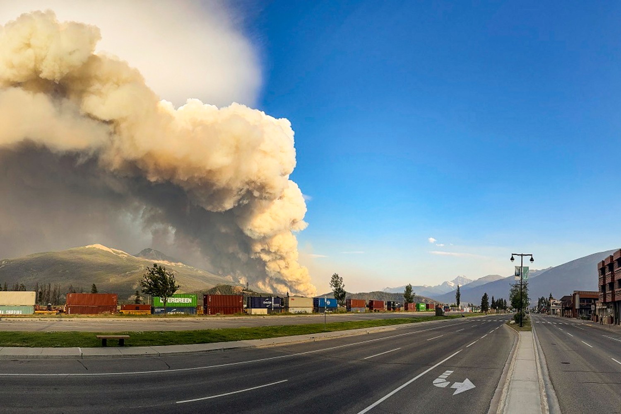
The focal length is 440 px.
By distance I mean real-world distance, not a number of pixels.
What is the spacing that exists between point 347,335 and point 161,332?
607 inches

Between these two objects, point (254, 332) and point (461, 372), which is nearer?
point (461, 372)

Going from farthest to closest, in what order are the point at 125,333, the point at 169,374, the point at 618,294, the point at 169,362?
the point at 618,294 > the point at 125,333 > the point at 169,362 > the point at 169,374

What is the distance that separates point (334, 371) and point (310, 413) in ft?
23.2

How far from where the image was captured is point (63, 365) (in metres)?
17.0

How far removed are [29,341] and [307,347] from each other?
1500cm

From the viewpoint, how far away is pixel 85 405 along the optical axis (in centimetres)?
1123

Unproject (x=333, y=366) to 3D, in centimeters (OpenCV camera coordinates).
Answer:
(97, 687, 1916)

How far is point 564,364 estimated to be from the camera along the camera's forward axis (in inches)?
838

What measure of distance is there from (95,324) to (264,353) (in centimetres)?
2760

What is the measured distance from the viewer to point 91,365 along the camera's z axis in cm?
1731

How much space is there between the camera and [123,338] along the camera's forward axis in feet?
75.5

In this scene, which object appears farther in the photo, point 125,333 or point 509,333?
point 509,333

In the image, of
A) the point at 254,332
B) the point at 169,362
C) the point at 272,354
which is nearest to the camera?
the point at 169,362

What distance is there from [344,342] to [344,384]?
17066mm

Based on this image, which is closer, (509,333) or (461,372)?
(461,372)

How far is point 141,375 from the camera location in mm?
15531

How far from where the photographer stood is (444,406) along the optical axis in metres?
11.9

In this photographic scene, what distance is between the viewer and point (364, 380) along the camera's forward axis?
15805 millimetres

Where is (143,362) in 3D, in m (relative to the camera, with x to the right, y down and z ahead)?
(-7.02, 6.52, 18.64)

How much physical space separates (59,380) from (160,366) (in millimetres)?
4218

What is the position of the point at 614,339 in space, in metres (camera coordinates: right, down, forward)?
(28.29, 12.31, 41.22)

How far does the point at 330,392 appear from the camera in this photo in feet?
44.2
